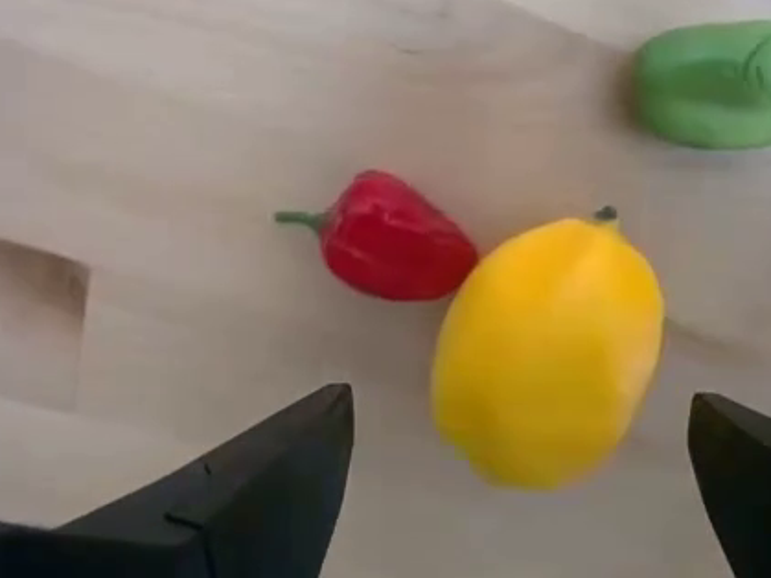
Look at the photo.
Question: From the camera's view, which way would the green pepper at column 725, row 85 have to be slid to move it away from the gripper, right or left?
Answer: right

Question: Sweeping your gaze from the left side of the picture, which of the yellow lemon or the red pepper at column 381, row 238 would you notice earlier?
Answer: the red pepper

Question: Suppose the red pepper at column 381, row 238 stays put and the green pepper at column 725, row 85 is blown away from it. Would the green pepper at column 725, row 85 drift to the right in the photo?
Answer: yes

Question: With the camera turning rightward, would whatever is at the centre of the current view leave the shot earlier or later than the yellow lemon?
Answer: earlier

